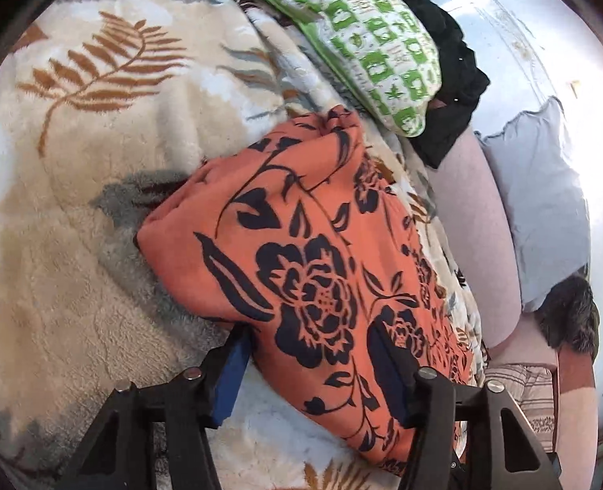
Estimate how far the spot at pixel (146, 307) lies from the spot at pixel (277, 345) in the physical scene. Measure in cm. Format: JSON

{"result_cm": 6.2}

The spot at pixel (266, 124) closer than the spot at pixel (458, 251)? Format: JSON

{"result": true}

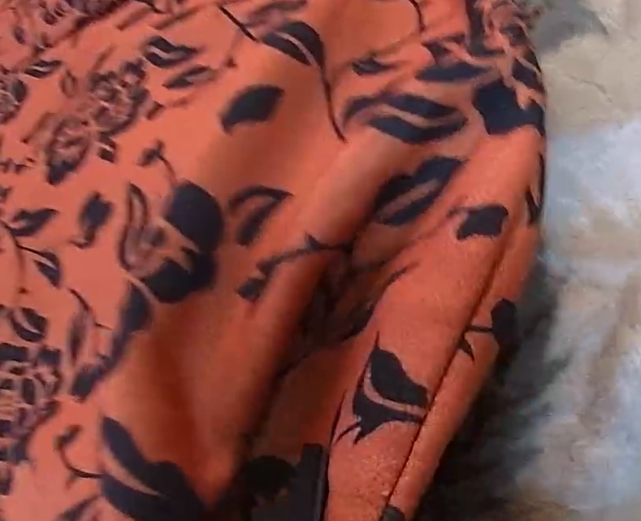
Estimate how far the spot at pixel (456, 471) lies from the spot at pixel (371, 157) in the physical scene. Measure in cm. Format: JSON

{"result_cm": 8.2}

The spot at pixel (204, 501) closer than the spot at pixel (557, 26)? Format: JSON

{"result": true}

